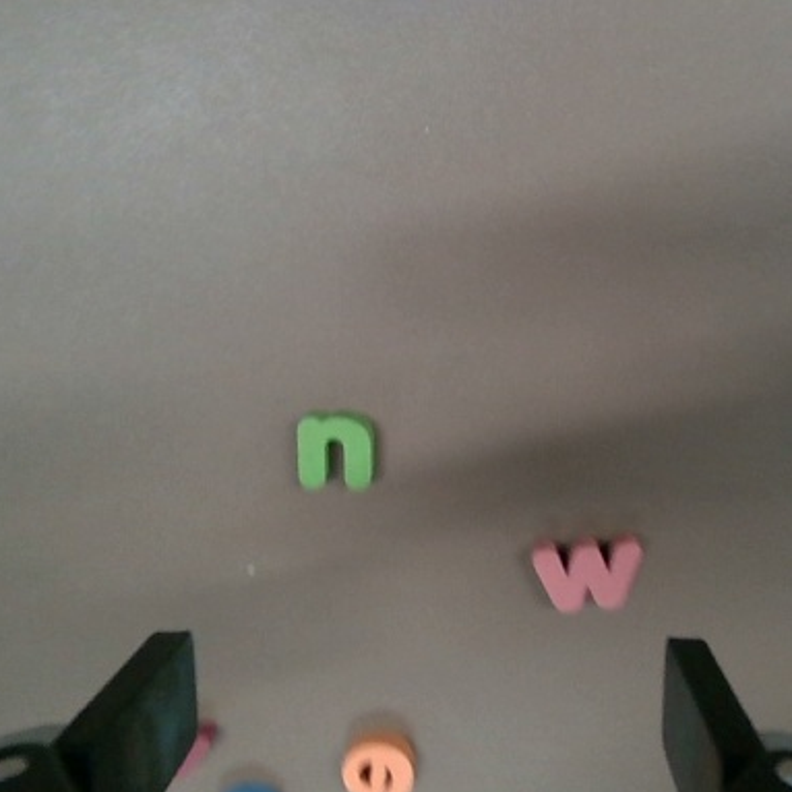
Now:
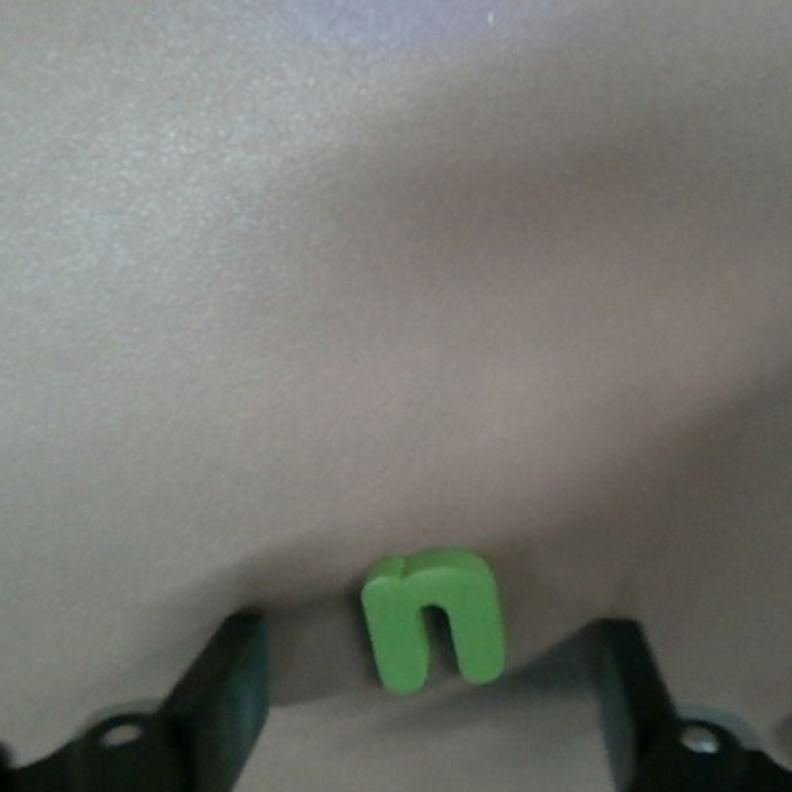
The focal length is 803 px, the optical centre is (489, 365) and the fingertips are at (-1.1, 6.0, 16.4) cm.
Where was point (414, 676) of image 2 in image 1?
[317, 479]
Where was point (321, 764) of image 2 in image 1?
[250, 526]
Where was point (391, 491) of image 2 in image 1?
[325, 372]
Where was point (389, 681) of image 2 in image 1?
[303, 479]
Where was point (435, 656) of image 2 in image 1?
[331, 469]
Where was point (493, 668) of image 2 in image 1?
[364, 485]
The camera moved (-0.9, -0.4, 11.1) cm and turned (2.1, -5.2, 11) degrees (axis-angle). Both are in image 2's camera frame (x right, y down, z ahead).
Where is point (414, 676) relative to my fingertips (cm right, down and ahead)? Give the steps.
Match in image 1: (317, 479)
Lens distortion: small
With the camera's turn undone = (317, 479) rotated by (-2.1, 5.2, -11) degrees = (418, 531)
Shift in y = 531 - 676 = -145 px
Pixels from centre = 531 - 365 = 166 px
Depth = (focal length * move down - pixels from centre * move ahead) / shift = (803 * (-0.4) - 166 * 11.1) / (-145) = (-321.2 - 1842.6) / (-145) = -2163.8 / (-145) = 14.9 cm
Right of the camera = (x - centre x) * depth / focal length = (414 - 489) * 14.9 / 803 = -1.4 cm
Down from the camera = (y - centre y) * depth / focal length = (676 - 365) * 14.9 / 803 = 5.8 cm
Offset = (right, down, depth) - fingertips = (-1.4, 5.8, 14.9) - (-1.1, 6.0, 16.4) = (-0.3, -0.2, -1.5) cm
Between the fingers? yes
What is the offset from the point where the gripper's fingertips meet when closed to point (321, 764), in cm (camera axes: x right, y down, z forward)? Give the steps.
Match in image 1: (250, 526)
Lens distortion: small
With the camera's turn undone = (250, 526) rotated by (-2.1, 5.2, -11) degrees = (362, 588)
Shift in y = 588 - 764 = -176 px
Pixels from centre = 588 - 365 = 223 px
Depth = (focal length * move down - pixels from centre * move ahead) / shift = (803 * (-0.4) - 223 * 11.1) / (-176) = (-321.2 - 2475.3) / (-176) = -2796.5 / (-176) = 15.9 cm
Right of the camera = (x - centre x) * depth / focal length = (321 - 489) * 15.9 / 803 = -3.3 cm
Down from the camera = (y - centre y) * depth / focal length = (764 - 365) * 15.9 / 803 = 7.9 cm
Offset = (right, down, depth) - fingertips = (-3.3, 7.9, 15.9) - (-1.1, 6.0, 16.4) = (-2.2, 1.9, -0.5) cm
Between the fingers? no
